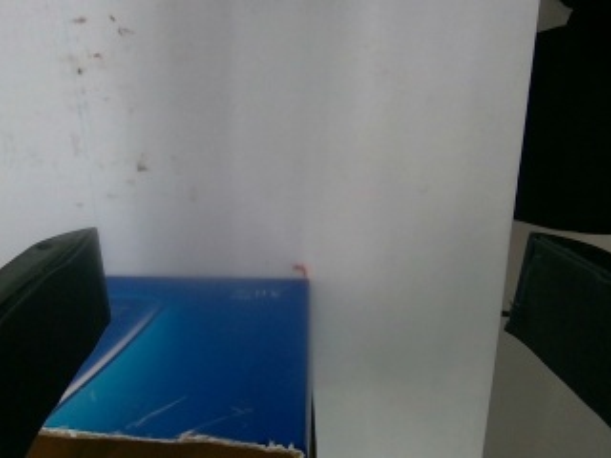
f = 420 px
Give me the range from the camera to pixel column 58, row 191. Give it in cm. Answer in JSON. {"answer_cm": 29.0}
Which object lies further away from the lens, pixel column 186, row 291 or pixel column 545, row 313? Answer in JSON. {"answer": "pixel column 186, row 291"}
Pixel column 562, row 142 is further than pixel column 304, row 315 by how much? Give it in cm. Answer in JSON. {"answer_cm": 14.3}
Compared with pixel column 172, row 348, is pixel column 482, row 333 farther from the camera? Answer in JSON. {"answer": true}
